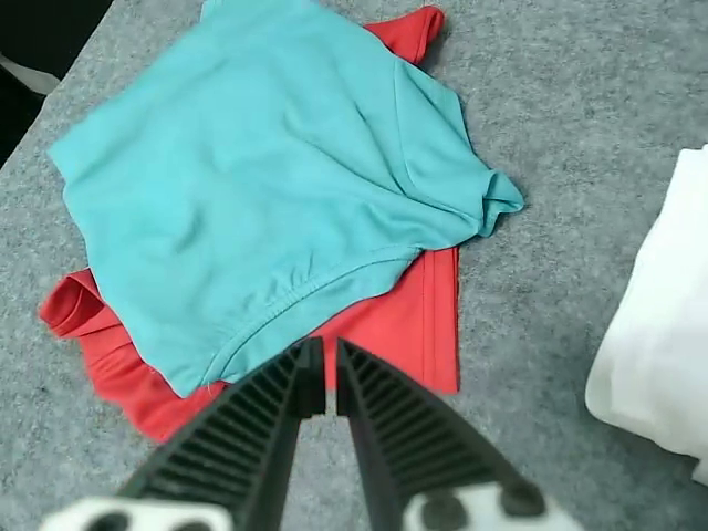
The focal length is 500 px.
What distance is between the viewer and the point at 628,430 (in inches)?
9.25

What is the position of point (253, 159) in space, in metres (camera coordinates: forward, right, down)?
(0.313, -0.061, -0.067)

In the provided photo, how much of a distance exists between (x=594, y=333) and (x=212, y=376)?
197mm

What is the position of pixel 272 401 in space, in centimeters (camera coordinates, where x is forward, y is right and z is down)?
(10.5, -1.7, 2.8)

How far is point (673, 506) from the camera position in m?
0.220

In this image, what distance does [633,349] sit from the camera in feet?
0.806

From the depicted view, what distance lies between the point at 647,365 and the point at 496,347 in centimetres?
7.0

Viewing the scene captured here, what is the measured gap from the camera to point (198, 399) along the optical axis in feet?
0.944

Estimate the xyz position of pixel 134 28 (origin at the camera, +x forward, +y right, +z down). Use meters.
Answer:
(0.431, -0.187, -0.205)

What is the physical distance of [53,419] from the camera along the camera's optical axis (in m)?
0.315

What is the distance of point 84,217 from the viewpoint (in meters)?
0.328

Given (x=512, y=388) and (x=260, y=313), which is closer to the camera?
(x=512, y=388)

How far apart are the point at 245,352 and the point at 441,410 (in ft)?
0.622

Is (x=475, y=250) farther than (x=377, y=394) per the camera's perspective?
Yes

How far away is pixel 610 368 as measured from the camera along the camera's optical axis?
245mm

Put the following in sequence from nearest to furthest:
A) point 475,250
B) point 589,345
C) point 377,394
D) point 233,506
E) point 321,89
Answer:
point 233,506 → point 377,394 → point 589,345 → point 475,250 → point 321,89

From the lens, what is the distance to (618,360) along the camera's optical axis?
0.246m

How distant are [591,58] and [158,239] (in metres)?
0.285

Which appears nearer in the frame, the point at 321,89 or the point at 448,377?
the point at 448,377

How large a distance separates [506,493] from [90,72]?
46.9 cm

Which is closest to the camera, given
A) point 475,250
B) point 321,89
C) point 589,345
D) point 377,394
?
point 377,394

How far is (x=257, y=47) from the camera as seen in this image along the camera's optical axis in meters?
0.341

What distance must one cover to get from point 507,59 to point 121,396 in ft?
1.039
